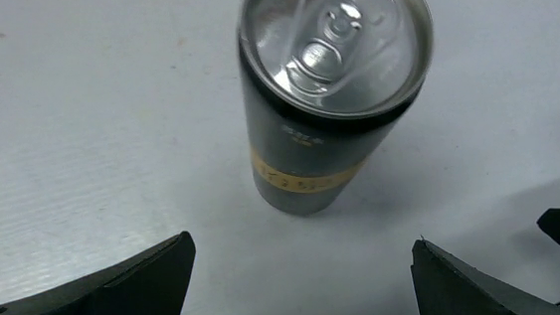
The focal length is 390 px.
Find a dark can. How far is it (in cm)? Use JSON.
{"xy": [336, 31], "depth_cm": 11.0}
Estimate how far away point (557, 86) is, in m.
0.299
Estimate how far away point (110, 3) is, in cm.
25.3
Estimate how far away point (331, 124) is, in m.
0.110
